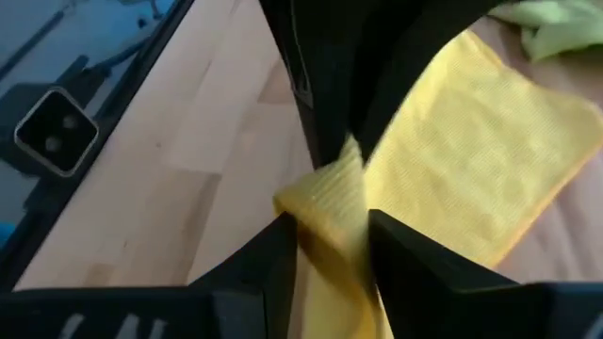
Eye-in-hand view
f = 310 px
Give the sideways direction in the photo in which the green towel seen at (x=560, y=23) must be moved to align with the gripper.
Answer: Left
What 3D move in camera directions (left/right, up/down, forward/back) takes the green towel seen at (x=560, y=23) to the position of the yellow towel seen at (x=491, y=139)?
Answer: 11.5 cm left; 11.5 cm down; 8.6 cm back
